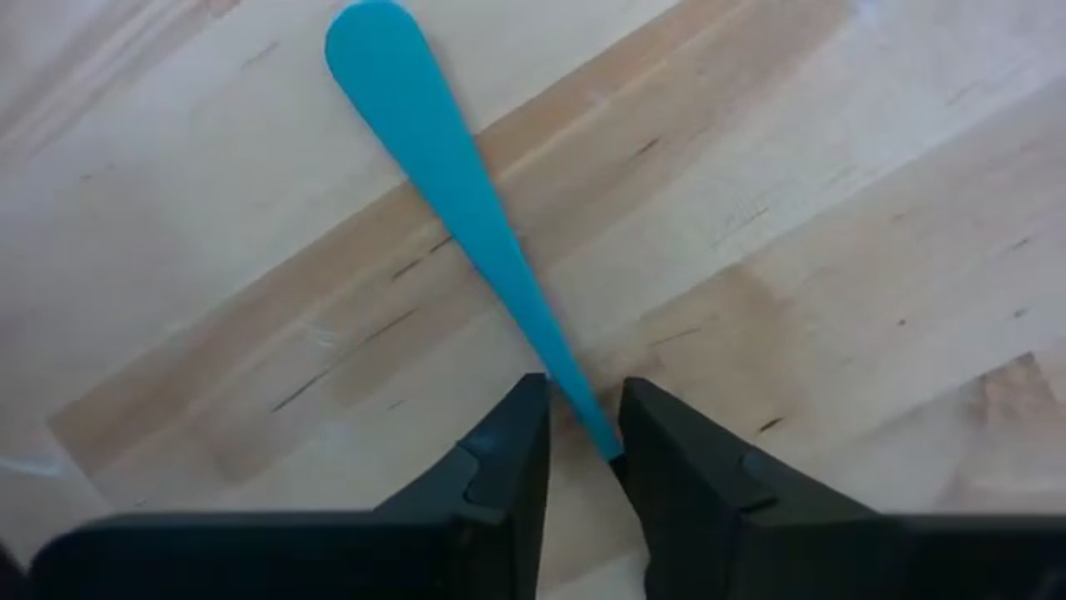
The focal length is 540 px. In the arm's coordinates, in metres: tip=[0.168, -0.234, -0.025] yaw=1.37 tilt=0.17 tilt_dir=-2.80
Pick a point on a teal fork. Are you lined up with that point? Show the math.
Teal fork: at (437, 159)
Going straight down, the gripper lands at: (587, 399)
Gap right in the picture: about -0.025 m
Gap up in the picture: about 0.046 m
Picture right, in the arm's axes = (cos(yaw), sin(yaw)) = (cos(1.37), sin(1.37)) = (0.199, 0.980)
Picture up, in the arm's axes = (-sin(yaw), cos(yaw)) = (-0.980, 0.199)
Move = gap right * picture right + gap up * picture up = -0.025 * (0.199, 0.980) + 0.046 * (-0.980, 0.199) = (-0.050, -0.015) m
Goal = tip + move = (0.168, -0.234) + (-0.050, -0.015) = (0.118, -0.249) m
Length of the move = sqrt((-0.050)^2 + (-0.015)^2) = 0.052 m
Lined up (within 0.02 m)? 0.052 >= 0.02, so no
